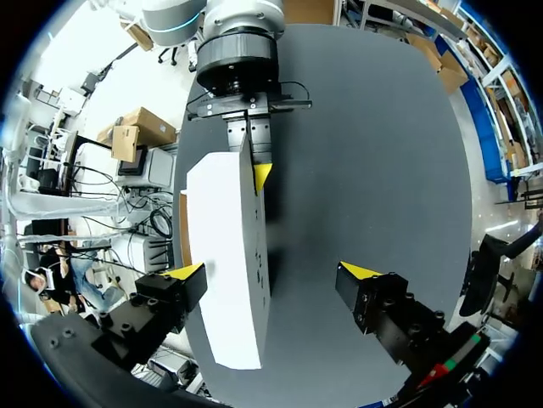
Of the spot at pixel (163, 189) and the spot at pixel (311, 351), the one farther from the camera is the spot at pixel (163, 189).
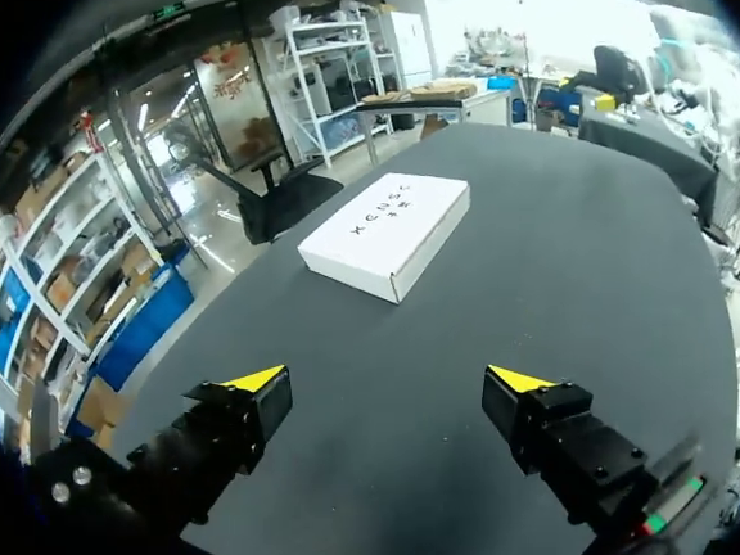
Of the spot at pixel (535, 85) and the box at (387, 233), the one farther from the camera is the spot at pixel (535, 85).
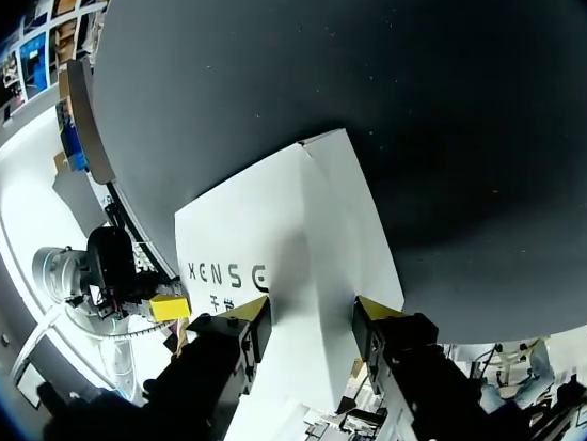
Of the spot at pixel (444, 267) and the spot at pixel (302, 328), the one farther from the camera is the spot at pixel (444, 267).
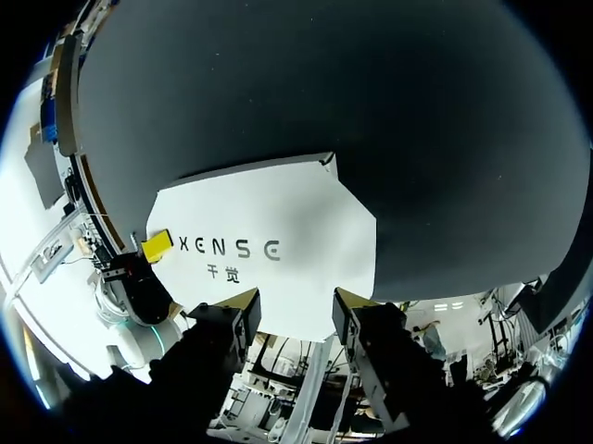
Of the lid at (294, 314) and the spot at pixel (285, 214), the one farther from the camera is the lid at (294, 314).
